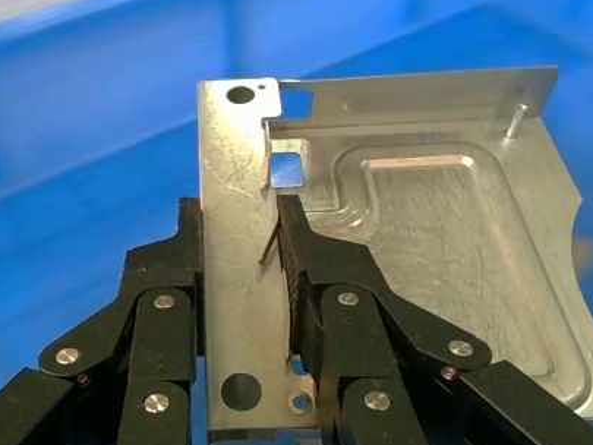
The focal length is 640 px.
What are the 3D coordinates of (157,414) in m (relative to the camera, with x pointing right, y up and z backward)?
(-0.020, -0.028, -0.092)

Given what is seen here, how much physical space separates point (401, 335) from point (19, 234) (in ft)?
0.605

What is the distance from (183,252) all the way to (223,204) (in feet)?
0.102

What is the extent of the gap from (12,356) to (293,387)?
11.6cm

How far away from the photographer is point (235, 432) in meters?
0.136

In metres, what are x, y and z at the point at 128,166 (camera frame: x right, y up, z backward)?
(-0.076, 0.025, -0.280)

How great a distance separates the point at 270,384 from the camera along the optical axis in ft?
0.466

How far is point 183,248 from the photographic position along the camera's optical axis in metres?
0.141

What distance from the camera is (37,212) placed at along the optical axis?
256 mm

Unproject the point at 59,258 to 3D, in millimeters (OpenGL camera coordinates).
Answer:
(-93, -14, -240)

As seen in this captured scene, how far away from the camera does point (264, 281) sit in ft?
0.511

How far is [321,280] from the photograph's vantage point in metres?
0.130

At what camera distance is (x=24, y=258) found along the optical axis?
0.783 feet

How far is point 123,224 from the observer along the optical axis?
0.835 ft

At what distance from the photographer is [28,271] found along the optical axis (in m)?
0.234
